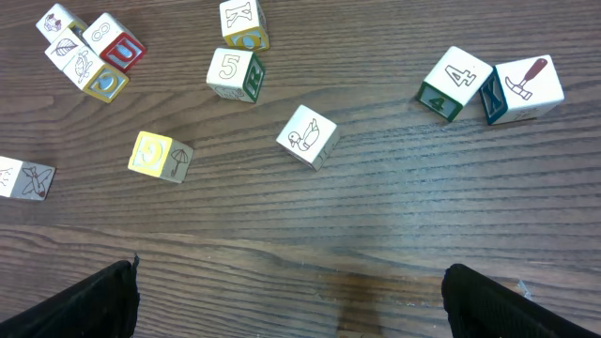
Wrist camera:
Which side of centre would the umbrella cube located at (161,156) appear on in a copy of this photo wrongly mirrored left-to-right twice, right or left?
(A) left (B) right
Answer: A
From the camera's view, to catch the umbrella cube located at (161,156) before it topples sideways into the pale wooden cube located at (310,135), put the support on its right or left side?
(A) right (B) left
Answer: A
